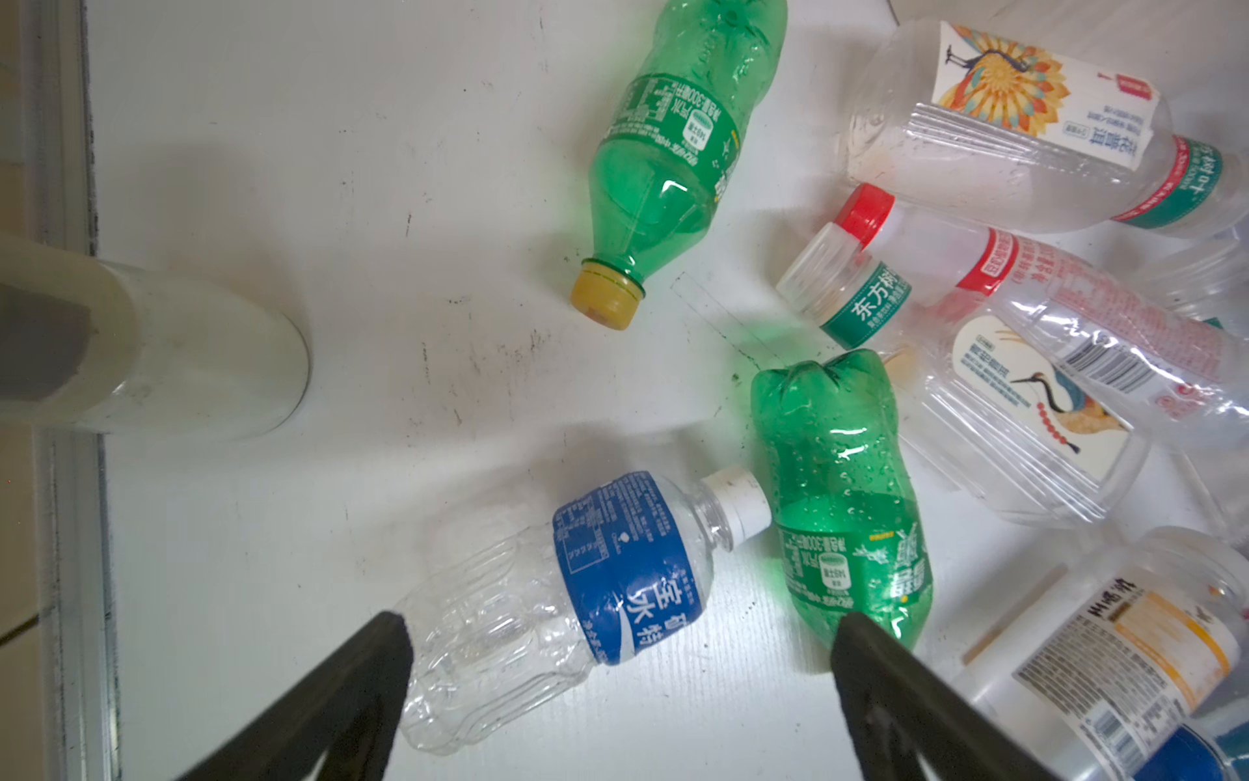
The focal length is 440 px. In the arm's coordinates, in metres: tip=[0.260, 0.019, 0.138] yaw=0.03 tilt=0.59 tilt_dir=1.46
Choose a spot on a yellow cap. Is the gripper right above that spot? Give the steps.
Yellow cap: at (609, 294)
Going straight down, the gripper lands at: (600, 559)
Error right in the picture ≈ 0.004 m
Error up in the picture ≈ 0.101 m
Picture right, in the arm's axes = (cos(yaw), sin(yaw)) = (cos(0.03), sin(0.03)) = (1.000, 0.030)
Picture up, in the arm's axes = (-sin(yaw), cos(yaw)) = (-0.030, 1.000)
Move = error right × picture right + error up × picture up = 0.004 × (1.000, 0.030) + 0.101 × (-0.030, 1.000) = (0.001, 0.101) m
Goal = tip + move = (0.260, 0.019) + (0.001, 0.101) = (0.261, 0.120) m
Length of the move = √(0.001² + 0.101²) = 0.101 m
Lined up (within 0.02 m)? 0.101 ≥ 0.02, so no
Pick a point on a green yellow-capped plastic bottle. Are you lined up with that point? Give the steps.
Green yellow-capped plastic bottle: at (670, 148)
Going straight down, the gripper lands at: (600, 559)
Error right in the picture ≈ 0.029 m
Error up in the picture ≈ 0.153 m
Picture right, in the arm's axes = (cos(yaw), sin(yaw)) = (cos(0.03), sin(0.03)) = (1.000, 0.030)
Picture up, in the arm's axes = (-sin(yaw), cos(yaw)) = (-0.030, 1.000)
Move = error right × picture right + error up × picture up = 0.029 × (1.000, 0.030) + 0.153 × (-0.030, 1.000) = (0.024, 0.154) m
Goal = tip + move = (0.260, 0.019) + (0.024, 0.154) = (0.284, 0.173) m
Length of the move = √(0.024² + 0.154²) = 0.156 m
Lined up (within 0.02 m)? 0.156 ≥ 0.02, so no
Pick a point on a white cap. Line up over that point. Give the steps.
White cap: at (735, 489)
Going straight down, the gripper lands at: (600, 559)
Error right in the picture ≈ 0.060 m
Error up in the picture ≈ 0.022 m
Picture right, in the arm's axes = (cos(yaw), sin(yaw)) = (cos(0.03), sin(0.03)) = (1.000, 0.030)
Picture up, in the arm's axes = (-sin(yaw), cos(yaw)) = (-0.030, 1.000)
Move = error right × picture right + error up × picture up = 0.060 × (1.000, 0.030) + 0.022 × (-0.030, 1.000) = (0.059, 0.024) m
Goal = tip + move = (0.260, 0.019) + (0.059, 0.024) = (0.319, 0.043) m
Length of the move = √(0.059² + 0.024²) = 0.064 m
Lined up before moving (within 0.02 m)? 0.064 ≥ 0.02, so no
